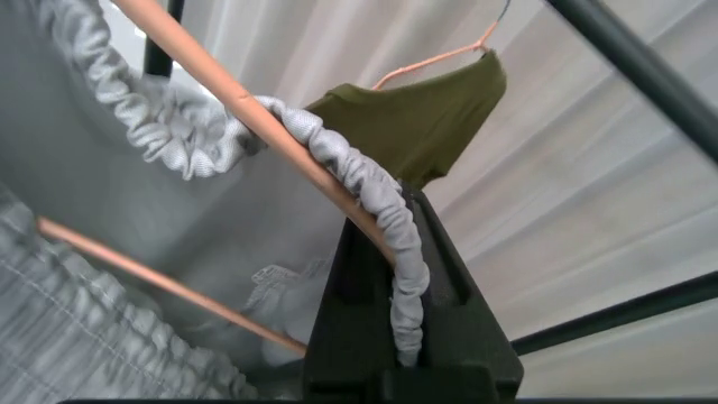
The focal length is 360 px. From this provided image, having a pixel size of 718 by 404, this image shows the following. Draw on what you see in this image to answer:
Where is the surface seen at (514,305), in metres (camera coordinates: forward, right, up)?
(1.215, 0.530, -0.356)

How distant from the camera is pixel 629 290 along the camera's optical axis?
0.971 meters

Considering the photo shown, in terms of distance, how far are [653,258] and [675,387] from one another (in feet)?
1.526

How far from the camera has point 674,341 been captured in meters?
0.983

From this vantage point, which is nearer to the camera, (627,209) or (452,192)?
(627,209)

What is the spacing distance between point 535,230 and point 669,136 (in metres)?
0.393

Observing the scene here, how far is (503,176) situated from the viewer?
1025 mm

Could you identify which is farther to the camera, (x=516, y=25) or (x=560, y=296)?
(x=560, y=296)

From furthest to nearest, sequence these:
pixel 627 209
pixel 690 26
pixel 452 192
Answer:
pixel 452 192 > pixel 627 209 > pixel 690 26

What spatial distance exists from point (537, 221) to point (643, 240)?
0.798ft

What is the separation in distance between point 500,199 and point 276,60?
89.7 cm

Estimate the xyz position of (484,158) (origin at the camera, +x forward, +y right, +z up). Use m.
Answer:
(1.037, 0.363, 0.118)

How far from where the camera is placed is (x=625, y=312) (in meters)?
0.378

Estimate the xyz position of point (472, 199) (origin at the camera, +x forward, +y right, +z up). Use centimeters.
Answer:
(111.5, 35.6, 0.3)

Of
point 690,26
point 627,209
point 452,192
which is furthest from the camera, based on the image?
point 452,192

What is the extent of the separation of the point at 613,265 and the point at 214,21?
1.552 m

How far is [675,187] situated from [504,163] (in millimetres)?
374

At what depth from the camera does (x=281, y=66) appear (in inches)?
51.72

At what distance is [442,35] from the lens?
3.076 ft

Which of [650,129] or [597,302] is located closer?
[650,129]

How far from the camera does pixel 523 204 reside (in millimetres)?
1025

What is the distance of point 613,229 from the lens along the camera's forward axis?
3.016 feet

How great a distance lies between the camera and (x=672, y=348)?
0.993 metres
